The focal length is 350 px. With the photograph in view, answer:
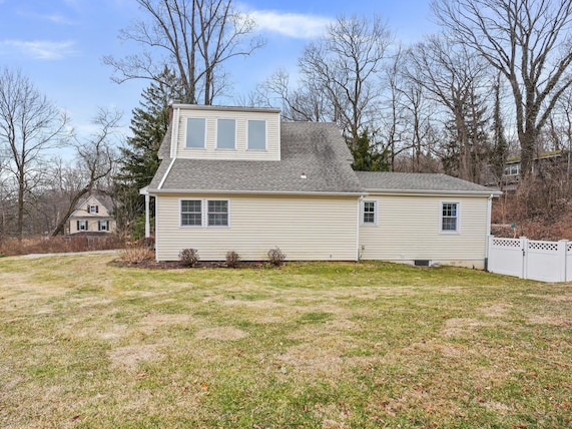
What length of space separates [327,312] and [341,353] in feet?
6.21

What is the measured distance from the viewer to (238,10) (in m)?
23.4

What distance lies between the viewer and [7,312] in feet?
20.2

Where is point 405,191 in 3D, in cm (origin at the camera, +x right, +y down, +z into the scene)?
(451, -85, 1335)

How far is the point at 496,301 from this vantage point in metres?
6.39

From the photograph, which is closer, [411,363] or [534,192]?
[411,363]

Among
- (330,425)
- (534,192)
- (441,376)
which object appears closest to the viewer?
(330,425)

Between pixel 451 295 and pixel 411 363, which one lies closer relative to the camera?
pixel 411 363

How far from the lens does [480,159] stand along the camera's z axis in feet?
88.0

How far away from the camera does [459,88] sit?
25036 millimetres

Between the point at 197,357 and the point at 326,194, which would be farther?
the point at 326,194

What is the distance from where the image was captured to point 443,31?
2425 cm

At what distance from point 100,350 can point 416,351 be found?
3.78 metres

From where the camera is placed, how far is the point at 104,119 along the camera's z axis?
2553 cm

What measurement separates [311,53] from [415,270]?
20364mm

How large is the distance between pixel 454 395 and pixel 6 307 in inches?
298

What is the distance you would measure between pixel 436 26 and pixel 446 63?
2556mm

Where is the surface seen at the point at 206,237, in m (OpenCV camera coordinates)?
(-2.76, 0.79, 12.17)

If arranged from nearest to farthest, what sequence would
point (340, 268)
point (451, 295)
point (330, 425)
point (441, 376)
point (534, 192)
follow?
point (330, 425) < point (441, 376) < point (451, 295) < point (340, 268) < point (534, 192)

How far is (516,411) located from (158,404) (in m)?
2.93

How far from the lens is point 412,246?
1365 cm

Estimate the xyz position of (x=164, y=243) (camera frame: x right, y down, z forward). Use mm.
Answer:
(-4174, 984, 11989)

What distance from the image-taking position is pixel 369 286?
28.9ft
